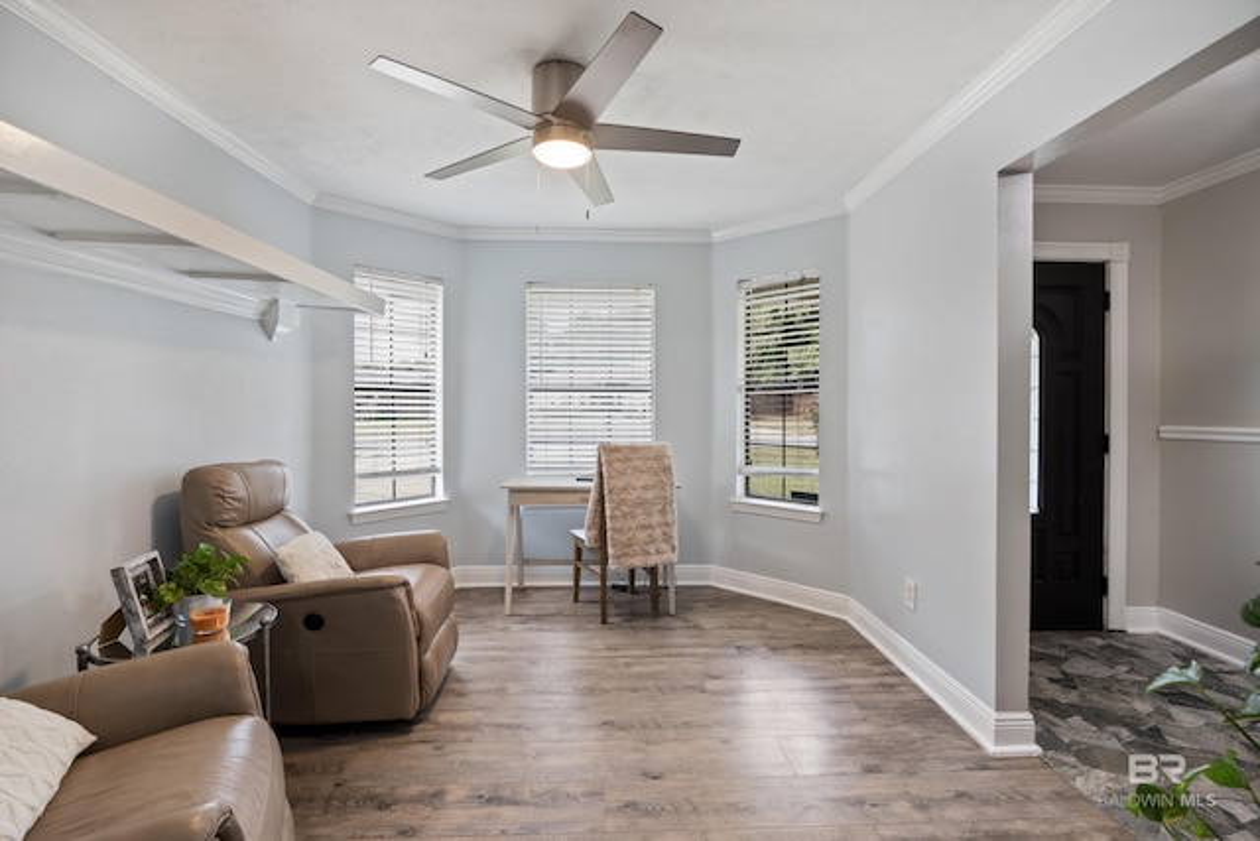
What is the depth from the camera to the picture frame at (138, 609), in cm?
196.3
